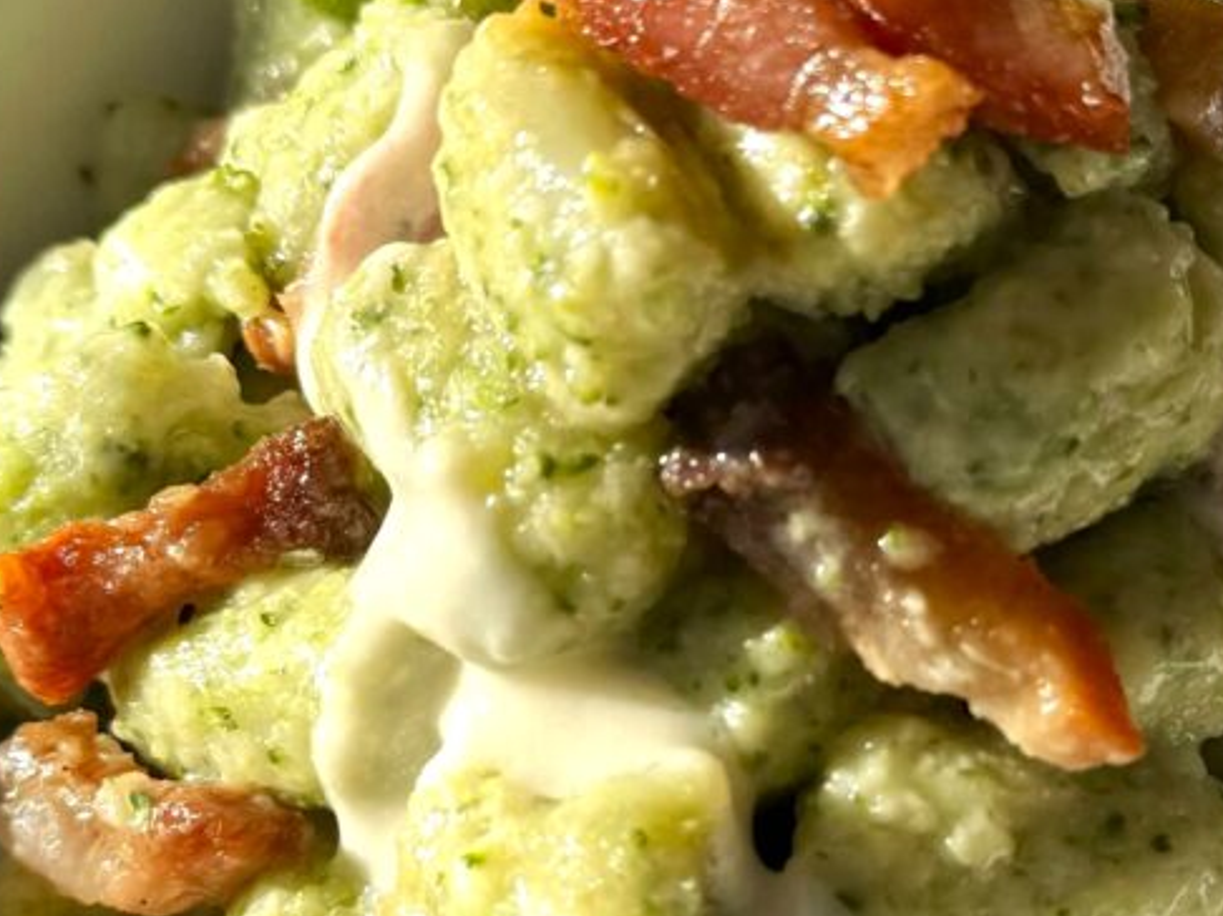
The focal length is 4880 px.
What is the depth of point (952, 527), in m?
0.310
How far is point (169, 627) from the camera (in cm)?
34.3
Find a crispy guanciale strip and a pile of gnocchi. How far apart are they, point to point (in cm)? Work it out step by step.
Crispy guanciale strip: pixel (894, 562), depth ≈ 30.8 cm
Pile of gnocchi: pixel (894, 620), depth ≈ 30.9 cm
Offset in the image plane ≈ 0.4 cm
Depth offset = 30.9 − 30.8 = 0.1 cm
Distance = √(offset in the image plane² + depth offset²) = √(0.4² + 0.1²) = 0.4 cm
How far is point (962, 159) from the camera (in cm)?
30.2
